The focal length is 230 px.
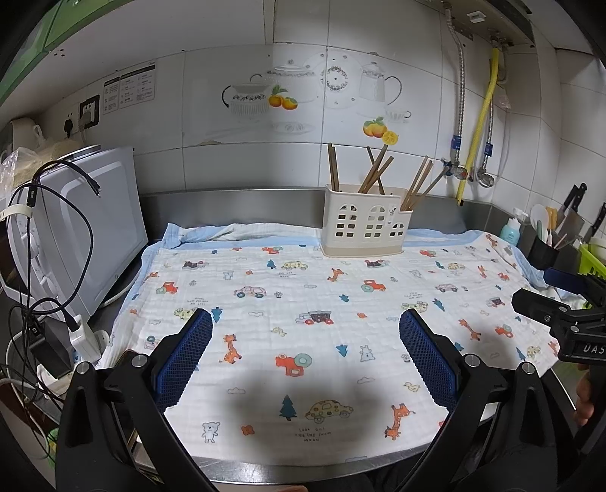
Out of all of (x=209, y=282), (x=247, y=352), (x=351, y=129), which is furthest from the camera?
(x=351, y=129)

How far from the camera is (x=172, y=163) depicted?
47.3 centimetres

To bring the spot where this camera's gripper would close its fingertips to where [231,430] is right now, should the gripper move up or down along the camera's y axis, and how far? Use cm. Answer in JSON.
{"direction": "down", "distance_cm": 15.5}

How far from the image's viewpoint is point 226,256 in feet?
1.526

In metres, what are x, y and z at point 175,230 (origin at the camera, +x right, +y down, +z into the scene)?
(-0.316, -0.036, 0.507)

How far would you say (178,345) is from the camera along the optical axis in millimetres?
74

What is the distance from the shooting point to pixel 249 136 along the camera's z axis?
0.476 meters

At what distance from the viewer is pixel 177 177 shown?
491 millimetres

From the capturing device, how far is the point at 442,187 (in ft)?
1.963

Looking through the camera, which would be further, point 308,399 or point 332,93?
point 332,93

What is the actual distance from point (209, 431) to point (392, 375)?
225mm

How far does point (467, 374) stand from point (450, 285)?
1.420ft

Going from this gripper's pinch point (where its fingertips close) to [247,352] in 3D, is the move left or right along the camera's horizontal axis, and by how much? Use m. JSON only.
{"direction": "left", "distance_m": 0.074}

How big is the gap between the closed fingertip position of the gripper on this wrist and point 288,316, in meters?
0.217

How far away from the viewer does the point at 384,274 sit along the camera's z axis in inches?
17.30

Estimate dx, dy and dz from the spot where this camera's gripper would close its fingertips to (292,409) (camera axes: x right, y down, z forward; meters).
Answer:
(-0.013, 0.143, 0.076)

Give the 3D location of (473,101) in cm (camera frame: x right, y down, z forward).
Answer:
(51.0, -43.5, 46.7)

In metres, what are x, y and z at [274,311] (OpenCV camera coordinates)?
(-0.048, 0.100, 0.342)

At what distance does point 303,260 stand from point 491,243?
586 millimetres

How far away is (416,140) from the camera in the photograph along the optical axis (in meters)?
0.524

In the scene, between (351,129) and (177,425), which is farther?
(351,129)

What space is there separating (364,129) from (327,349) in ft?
1.579

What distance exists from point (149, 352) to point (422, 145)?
0.729m

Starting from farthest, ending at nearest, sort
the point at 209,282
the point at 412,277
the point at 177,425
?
the point at 412,277, the point at 209,282, the point at 177,425

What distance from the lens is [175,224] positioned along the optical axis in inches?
20.15

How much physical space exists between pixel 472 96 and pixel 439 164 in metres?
0.268

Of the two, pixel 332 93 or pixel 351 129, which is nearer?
pixel 332 93
